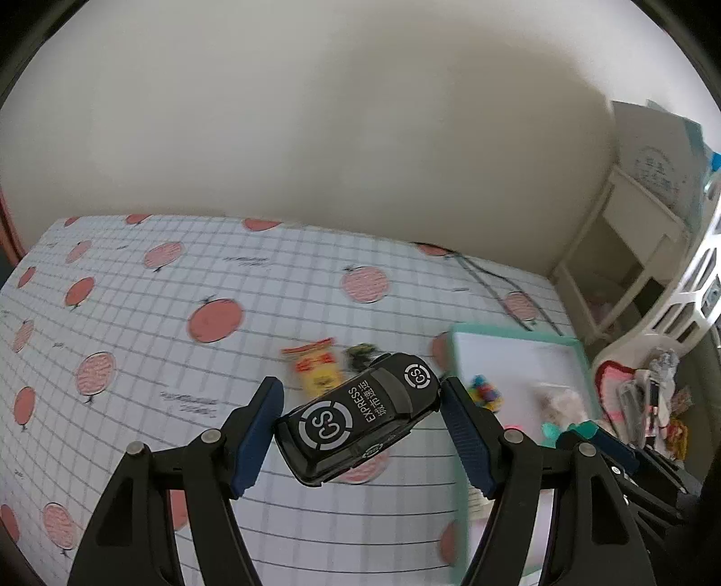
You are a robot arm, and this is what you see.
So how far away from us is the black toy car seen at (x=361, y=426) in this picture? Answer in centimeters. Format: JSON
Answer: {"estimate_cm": 9.0}
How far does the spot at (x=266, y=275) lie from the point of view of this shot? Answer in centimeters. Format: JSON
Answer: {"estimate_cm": 35.8}
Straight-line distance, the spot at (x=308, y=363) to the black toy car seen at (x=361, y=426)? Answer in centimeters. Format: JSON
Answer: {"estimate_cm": 17.8}
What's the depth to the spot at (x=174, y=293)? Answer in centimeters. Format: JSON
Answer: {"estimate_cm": 31.4}
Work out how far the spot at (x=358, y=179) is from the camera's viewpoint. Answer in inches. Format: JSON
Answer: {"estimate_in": 18.1}
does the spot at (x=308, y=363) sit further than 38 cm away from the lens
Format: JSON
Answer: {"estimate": false}
